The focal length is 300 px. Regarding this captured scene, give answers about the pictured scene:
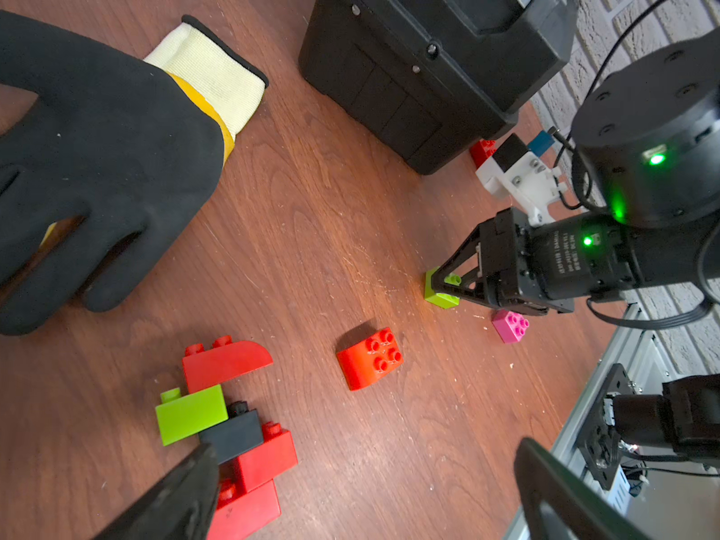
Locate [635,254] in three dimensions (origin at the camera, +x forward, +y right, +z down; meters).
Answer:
(0.178, 0.167, -0.009)

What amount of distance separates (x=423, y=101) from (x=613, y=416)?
1.532 feet

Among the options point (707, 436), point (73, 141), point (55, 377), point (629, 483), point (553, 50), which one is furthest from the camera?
point (629, 483)

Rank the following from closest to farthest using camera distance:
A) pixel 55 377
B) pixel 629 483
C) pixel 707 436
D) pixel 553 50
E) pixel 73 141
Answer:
1. pixel 55 377
2. pixel 73 141
3. pixel 553 50
4. pixel 707 436
5. pixel 629 483

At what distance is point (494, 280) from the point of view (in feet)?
0.743

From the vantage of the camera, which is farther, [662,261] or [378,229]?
[378,229]

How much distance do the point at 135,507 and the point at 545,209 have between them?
285 mm

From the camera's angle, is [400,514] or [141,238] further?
[400,514]

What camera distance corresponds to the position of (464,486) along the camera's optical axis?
27.7 centimetres

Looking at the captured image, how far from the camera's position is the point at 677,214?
0.514 feet

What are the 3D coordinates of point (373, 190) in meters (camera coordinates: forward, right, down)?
(0.325, 0.015, -0.079)

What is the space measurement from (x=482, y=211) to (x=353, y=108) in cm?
21.9

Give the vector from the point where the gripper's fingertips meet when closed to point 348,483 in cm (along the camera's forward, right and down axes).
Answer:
(13.2, -1.2, 9.9)

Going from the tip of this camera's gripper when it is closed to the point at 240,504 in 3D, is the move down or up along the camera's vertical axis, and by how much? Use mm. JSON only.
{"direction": "down", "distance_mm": 66}

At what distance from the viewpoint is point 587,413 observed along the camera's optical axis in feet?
1.320

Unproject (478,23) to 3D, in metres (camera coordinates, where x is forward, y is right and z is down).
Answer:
(0.237, 0.093, -0.180)

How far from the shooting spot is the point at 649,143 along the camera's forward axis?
5.53 inches

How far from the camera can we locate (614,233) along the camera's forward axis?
0.606 ft

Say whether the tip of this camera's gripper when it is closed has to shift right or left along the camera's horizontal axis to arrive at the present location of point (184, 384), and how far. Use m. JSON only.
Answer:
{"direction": "left", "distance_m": 0.113}

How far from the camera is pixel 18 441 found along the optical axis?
15.2cm

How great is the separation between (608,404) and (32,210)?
24.25 inches

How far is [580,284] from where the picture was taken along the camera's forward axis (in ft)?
0.658

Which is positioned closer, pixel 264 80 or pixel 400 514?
pixel 400 514

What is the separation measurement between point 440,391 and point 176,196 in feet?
0.884

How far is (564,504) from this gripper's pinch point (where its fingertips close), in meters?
0.052

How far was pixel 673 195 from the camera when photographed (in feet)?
0.495

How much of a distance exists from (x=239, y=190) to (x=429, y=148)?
203mm
